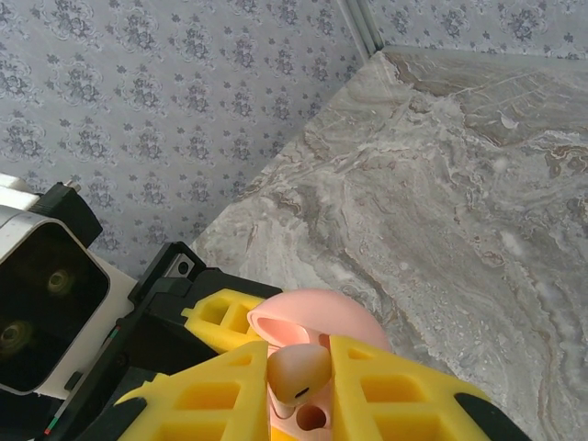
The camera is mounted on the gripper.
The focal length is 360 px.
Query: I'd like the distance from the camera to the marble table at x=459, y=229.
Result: 0.414 metres
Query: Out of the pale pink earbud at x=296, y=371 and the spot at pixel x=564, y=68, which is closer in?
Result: the pale pink earbud at x=296, y=371
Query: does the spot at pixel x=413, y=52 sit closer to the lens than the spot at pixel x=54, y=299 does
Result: no
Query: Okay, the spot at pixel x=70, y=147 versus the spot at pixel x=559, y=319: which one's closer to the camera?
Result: the spot at pixel x=559, y=319
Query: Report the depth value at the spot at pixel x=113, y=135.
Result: 0.575 metres
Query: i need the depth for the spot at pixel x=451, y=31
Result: 0.597 metres
